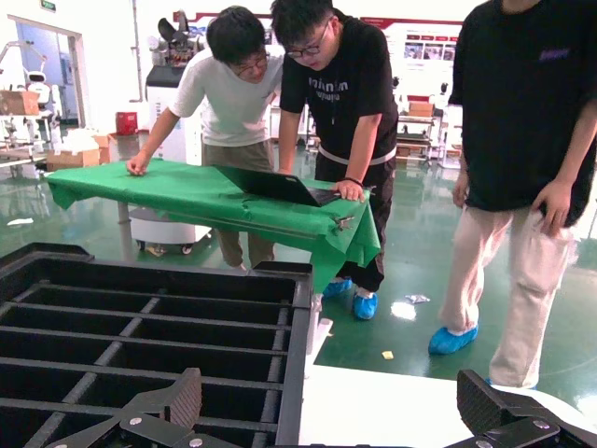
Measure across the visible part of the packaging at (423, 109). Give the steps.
Actual size ~ 38.2 cm
Opposite edges: (410, 108), (433, 110)
Size in the image = sqrt((433 - 410)**2 + (110 - 108)**2) = 23 px
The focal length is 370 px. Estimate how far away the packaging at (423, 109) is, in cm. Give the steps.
Depth = focal length * actual size / size in the image = 370 * 38.2 / 23 = 614.5 cm
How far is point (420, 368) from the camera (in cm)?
157.3
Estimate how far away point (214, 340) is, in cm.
44.4
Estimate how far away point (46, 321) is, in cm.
44.2
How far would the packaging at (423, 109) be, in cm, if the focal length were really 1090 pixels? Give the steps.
Depth = focal length * actual size / size in the image = 1090 * 38.2 / 23 = 1810.3 cm
